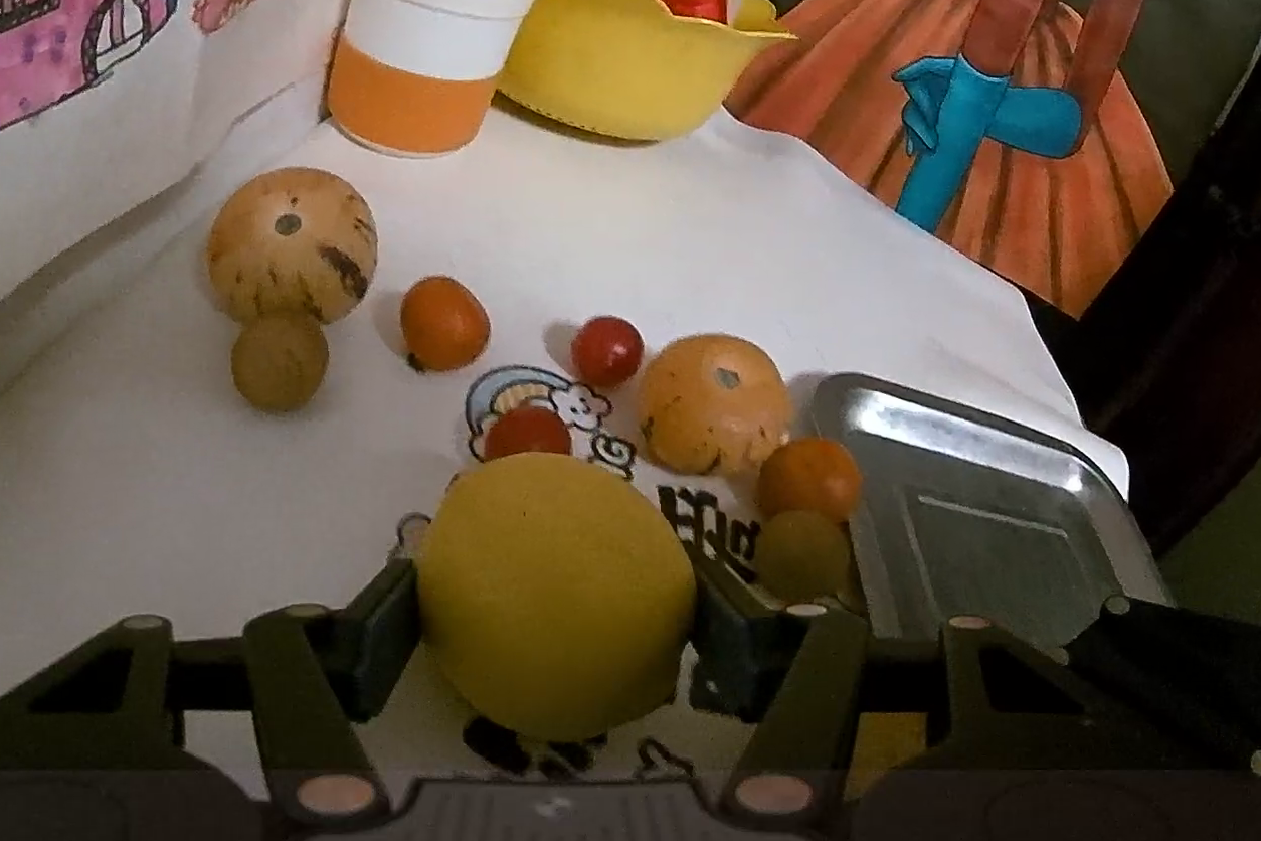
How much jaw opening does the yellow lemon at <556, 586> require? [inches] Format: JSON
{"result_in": 2.0}

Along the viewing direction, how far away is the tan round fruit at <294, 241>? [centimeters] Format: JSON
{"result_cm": 19.3}

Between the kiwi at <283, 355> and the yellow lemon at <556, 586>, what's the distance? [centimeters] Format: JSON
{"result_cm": 10.5}

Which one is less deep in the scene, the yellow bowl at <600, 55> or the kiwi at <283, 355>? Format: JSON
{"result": "kiwi"}

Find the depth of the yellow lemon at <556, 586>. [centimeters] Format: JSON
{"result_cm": 12.1}

